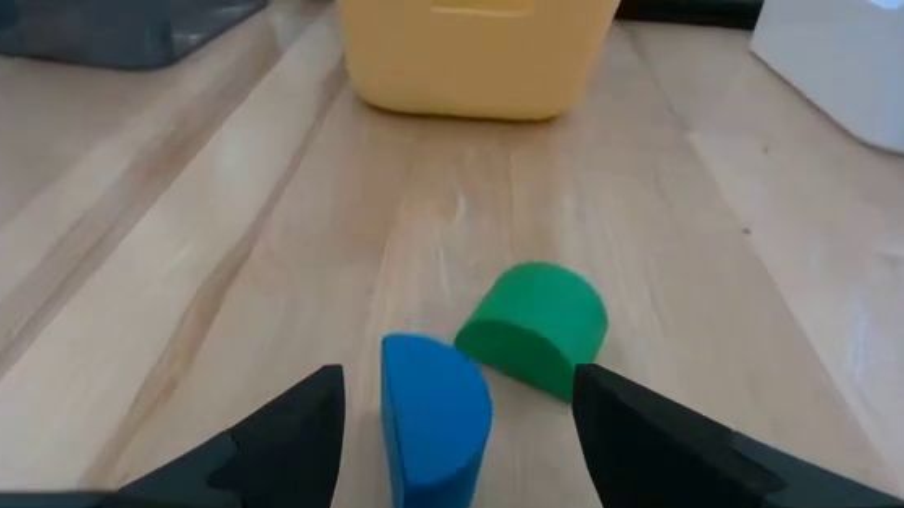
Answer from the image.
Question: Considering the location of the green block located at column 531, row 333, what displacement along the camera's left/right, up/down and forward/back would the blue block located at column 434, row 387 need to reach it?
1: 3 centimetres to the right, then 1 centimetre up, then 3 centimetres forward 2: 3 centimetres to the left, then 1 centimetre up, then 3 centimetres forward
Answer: 1

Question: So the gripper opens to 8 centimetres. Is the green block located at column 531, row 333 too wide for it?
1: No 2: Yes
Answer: 1

